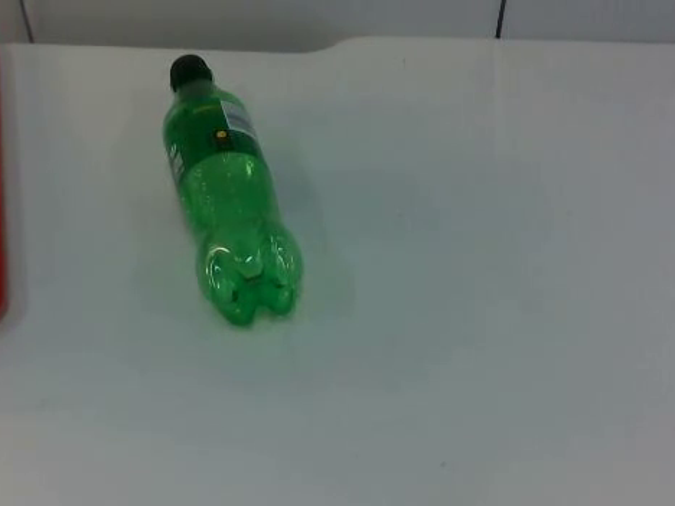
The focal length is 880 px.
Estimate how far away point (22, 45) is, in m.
0.74
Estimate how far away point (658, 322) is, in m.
0.51
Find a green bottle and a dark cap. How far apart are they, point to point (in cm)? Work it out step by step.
Green bottle: at (248, 260), depth ≈ 48.7 cm
Dark cap: at (188, 68), depth ≈ 63.7 cm
Gap across the image ≈ 16.4 cm
Depth gap = 63.7 - 48.7 = 15.0 cm
Total distance = √(gap across the image² + depth gap²) = √(16.4² + 15.0²) = 22.2 cm
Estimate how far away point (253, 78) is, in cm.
69.0
